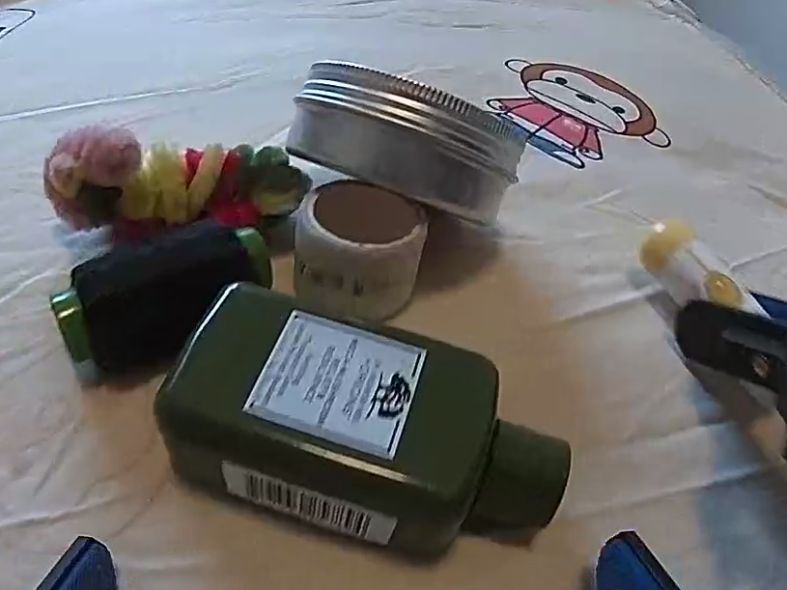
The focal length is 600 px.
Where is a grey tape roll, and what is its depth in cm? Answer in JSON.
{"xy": [360, 238], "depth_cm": 14.9}
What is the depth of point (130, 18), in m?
0.277
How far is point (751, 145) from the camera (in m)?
0.283
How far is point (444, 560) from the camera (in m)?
0.120
